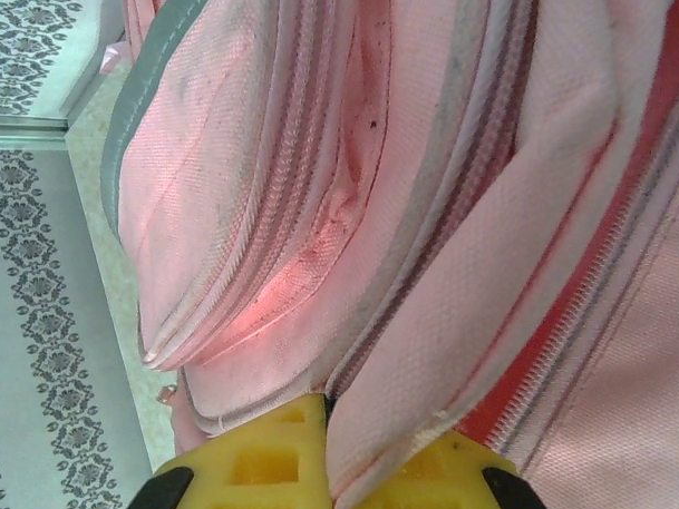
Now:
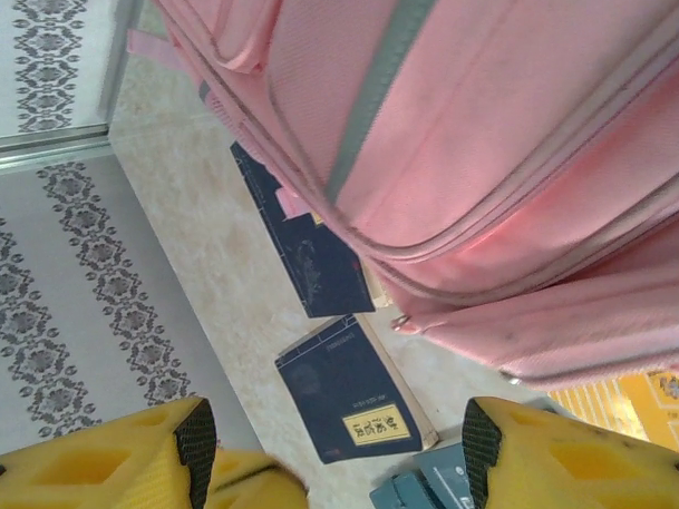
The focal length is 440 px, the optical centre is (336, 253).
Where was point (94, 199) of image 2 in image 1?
[34, 193]
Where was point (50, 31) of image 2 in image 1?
[30, 37]
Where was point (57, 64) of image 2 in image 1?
[28, 63]
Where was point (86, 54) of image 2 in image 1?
[62, 61]
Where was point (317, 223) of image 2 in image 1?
hidden
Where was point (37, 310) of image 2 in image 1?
out of view
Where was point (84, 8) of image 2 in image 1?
[71, 25]
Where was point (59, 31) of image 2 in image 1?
[39, 39]
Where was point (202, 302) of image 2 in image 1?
[124, 322]
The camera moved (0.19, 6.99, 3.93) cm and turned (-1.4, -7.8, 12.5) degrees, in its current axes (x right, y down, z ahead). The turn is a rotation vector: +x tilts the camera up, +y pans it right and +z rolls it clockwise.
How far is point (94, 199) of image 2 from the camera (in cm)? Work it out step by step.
Same point in image 1: (34, 193)
Lens distortion: small
Corrected for the turn = (34, 193) rotated by (1.4, 7.8, -12.5) degrees = (108, 243)
Shift in y = 243 − 199 = 44 px
Pixels from centre = 243 − 253 = -10 px
Depth = (focal length × move down − pixels from centre × move ahead) ÷ shift = (440 × 6.99 − (-10) × 3.93) ÷ 44 = (3075.6 − (-39.3)) ÷ 44 = 3114.9 ÷ 44 = 70.8 cm
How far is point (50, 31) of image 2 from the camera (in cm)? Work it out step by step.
Same point in image 1: (30, 37)
Lens distortion: small
Corrected for the turn = (30, 37) rotated by (1.4, 7.8, -12.5) degrees = (73, 103)
Shift in y = 103 − 31 = 72 px
Pixels from centre = 103 − 253 = -150 px
Depth = (focal length × move down − pixels from centre × move ahead) ÷ shift = (440 × 6.99 − (-150) × 3.93) ÷ 72 = (3075.6 − (-589.5)) ÷ 72 = 3665.1 ÷ 72 = 50.9 cm
